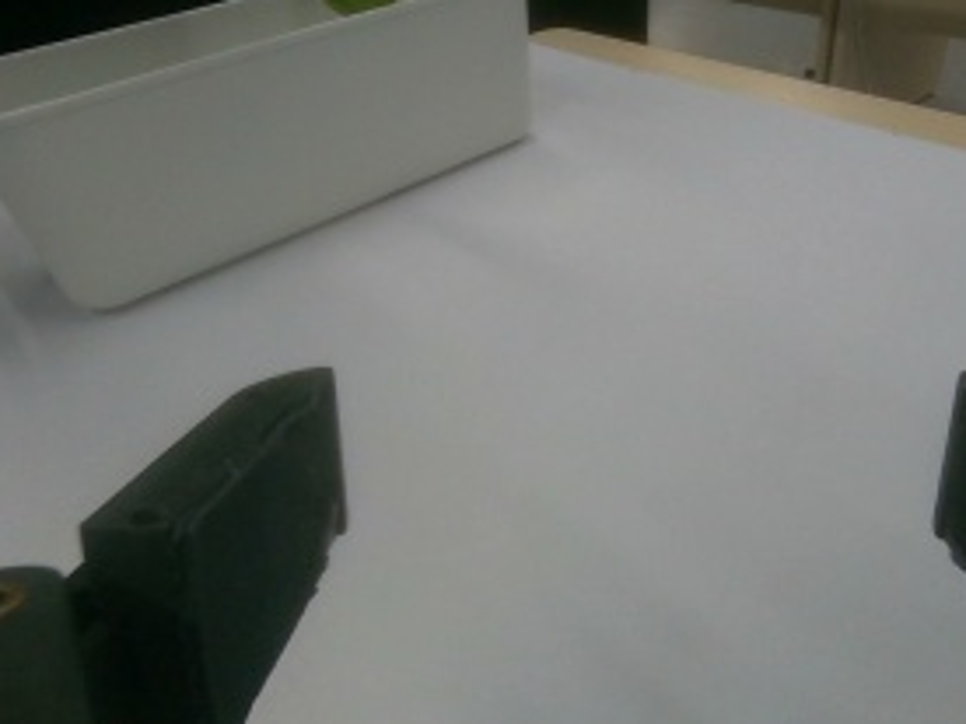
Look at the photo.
The camera is separated from the white bin at column 187, row 134 by 32.5cm.
Based on the photo, the length of the white bin at column 187, row 134 is estimated at 25.4cm.
